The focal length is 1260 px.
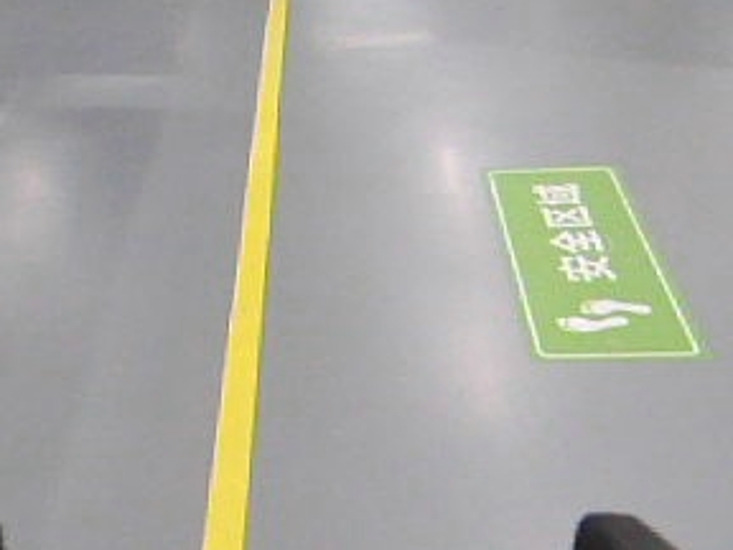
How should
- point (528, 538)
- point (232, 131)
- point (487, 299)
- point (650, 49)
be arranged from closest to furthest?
point (528, 538) < point (487, 299) < point (232, 131) < point (650, 49)

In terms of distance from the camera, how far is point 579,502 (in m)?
1.770

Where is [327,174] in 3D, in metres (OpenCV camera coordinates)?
(-0.087, -0.222, 2.776)

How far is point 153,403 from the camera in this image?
6.504 ft

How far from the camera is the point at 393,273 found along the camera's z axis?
92.98 inches

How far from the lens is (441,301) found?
7.431ft

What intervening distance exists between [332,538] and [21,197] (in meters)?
1.325

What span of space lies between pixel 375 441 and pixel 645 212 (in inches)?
37.67

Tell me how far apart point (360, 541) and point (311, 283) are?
73.4cm

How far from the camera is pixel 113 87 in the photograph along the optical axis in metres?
3.289

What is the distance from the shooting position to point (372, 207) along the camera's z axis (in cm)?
261.7

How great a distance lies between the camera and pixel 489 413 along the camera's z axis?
6.414 feet

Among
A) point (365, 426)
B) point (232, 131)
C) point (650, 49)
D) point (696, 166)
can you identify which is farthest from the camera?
point (650, 49)

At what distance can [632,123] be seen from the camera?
300.8 centimetres

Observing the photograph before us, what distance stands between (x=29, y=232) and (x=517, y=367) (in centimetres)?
106.5

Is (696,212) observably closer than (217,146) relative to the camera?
Yes

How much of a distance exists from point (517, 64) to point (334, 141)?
70.7 cm

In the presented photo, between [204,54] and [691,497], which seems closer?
[691,497]

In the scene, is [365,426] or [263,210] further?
[263,210]

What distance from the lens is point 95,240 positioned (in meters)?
2.500

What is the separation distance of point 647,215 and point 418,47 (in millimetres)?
1173

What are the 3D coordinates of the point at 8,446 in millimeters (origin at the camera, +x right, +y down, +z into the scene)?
(-544, 262, 1881)

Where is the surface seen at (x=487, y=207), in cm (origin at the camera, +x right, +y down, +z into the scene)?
(24.8, -13.9, 261.3)
